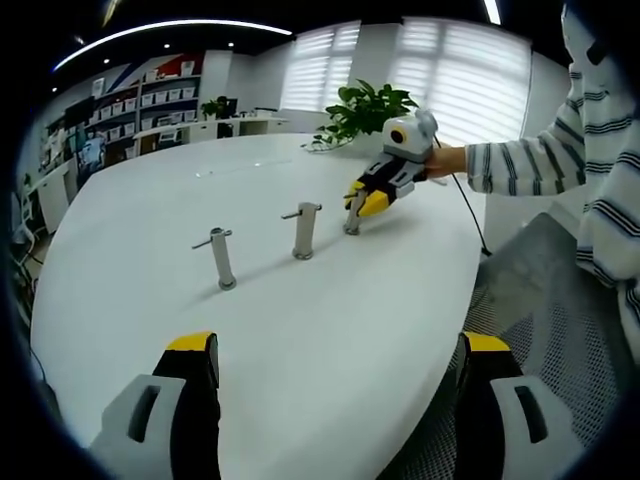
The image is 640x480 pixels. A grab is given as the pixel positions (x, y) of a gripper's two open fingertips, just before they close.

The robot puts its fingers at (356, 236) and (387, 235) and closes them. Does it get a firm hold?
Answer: No

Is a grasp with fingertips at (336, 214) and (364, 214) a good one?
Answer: No

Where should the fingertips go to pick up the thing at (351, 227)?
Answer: [[345, 220], [359, 236]]

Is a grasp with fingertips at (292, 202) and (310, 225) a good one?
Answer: No

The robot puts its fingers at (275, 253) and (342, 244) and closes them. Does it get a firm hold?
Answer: No

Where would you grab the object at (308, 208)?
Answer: [[292, 225], [314, 236]]

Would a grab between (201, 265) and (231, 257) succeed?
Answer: No

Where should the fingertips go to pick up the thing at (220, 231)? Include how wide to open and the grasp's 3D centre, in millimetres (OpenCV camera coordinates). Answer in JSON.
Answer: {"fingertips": [[201, 251], [240, 272]], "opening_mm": 53, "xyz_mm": [-105, 15, 174]}

